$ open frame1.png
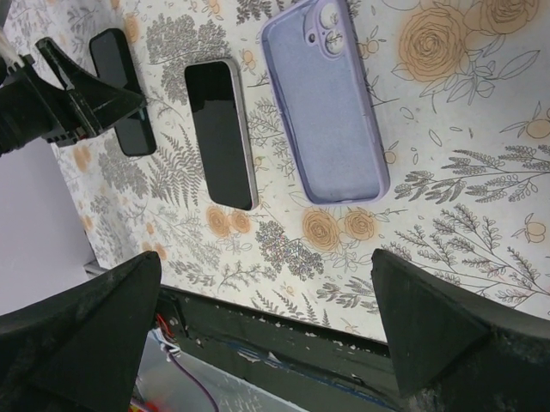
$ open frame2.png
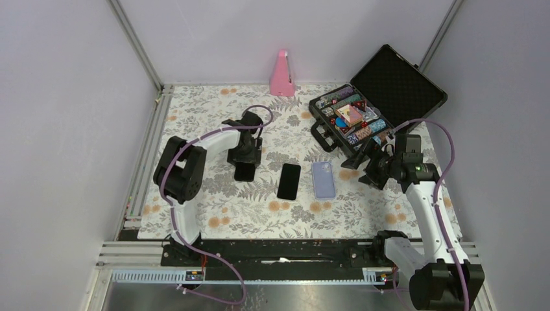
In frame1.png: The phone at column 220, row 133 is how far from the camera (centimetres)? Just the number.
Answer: 36.7
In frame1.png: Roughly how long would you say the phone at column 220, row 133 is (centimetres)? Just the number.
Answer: 14.6
